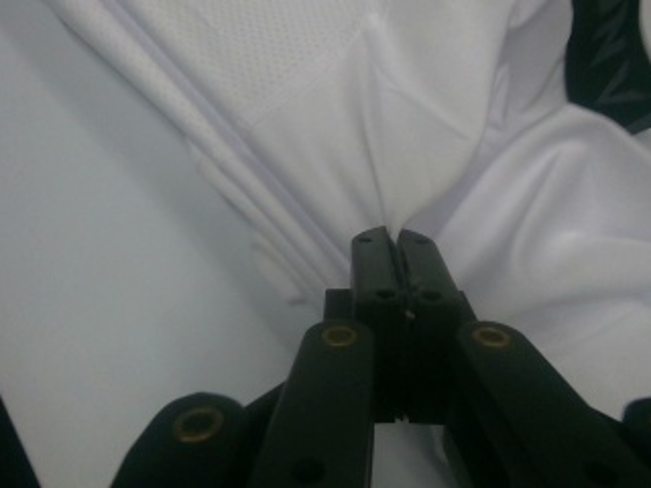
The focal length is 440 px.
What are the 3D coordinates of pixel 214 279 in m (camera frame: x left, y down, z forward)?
(0.034, 0.011, 0.139)

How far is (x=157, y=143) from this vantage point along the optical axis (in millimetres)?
160

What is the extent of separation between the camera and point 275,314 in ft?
0.421

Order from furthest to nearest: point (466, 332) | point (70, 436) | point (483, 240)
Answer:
point (483, 240)
point (70, 436)
point (466, 332)

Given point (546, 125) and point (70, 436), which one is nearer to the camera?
point (70, 436)

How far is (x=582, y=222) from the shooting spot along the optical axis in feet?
0.510

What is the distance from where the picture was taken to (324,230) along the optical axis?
0.129m

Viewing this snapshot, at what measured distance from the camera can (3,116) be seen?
160 mm

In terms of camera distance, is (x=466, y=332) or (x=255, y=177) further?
(x=255, y=177)

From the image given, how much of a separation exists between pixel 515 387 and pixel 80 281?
12.6cm

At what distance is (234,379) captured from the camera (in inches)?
4.99

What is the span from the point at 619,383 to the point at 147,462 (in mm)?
130

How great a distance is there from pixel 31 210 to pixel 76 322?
43 millimetres

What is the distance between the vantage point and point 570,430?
5.2cm

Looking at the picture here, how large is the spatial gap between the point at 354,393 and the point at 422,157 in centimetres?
9.5

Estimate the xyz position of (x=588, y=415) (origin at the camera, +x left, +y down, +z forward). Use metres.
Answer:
(-0.034, 0.022, 0.054)

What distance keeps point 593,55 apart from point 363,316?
15.6 centimetres

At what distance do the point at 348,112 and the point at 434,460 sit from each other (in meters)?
0.106

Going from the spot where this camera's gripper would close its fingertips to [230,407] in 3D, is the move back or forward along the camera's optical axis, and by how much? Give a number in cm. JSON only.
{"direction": "back", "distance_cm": 5.0}

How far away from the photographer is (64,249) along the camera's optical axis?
0.140 metres

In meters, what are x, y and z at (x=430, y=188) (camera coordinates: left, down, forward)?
(-0.032, -0.017, 0.132)

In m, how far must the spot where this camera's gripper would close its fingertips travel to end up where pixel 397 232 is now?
0.015

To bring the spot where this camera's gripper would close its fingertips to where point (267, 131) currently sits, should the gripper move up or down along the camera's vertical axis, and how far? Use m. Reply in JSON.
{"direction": "up", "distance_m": 0.044}

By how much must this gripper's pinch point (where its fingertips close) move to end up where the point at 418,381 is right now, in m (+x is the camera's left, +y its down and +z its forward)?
(-0.003, 0.016, -0.033)

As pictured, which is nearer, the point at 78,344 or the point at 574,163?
the point at 78,344

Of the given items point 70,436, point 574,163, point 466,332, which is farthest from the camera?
point 574,163

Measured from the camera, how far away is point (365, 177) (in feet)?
0.438
